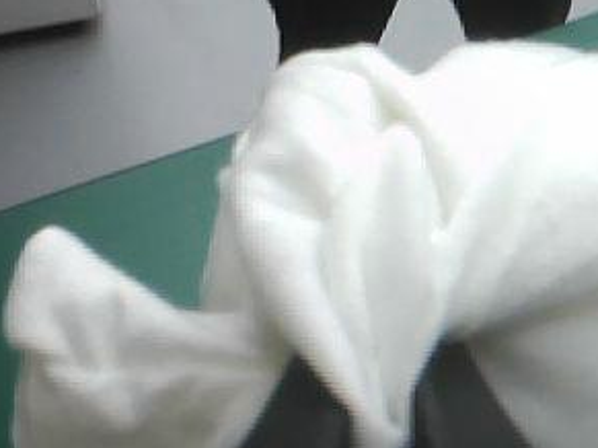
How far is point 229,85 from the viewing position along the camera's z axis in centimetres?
200.7

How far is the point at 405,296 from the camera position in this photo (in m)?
0.10

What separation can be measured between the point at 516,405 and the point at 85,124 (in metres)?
1.93

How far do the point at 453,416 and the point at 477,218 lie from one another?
0.02 meters

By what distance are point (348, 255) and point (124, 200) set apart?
68.1cm

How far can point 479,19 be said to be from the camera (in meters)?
1.23

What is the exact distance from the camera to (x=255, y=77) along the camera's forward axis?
2.01 m

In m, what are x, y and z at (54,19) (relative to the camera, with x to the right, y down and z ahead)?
(-0.509, -0.429, 2.141)

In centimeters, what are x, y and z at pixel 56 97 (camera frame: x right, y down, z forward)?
(-47.6, -25.1, 203.5)

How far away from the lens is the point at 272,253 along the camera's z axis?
104 millimetres

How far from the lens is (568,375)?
11.3cm

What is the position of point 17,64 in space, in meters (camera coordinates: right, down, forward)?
(-0.574, -0.329, 2.114)

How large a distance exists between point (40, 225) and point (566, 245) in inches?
27.24

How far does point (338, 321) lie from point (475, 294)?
0.048 ft

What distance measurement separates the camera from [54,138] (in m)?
1.96

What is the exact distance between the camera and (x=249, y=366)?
4.55 inches

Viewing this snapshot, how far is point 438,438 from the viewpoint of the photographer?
0.299 ft
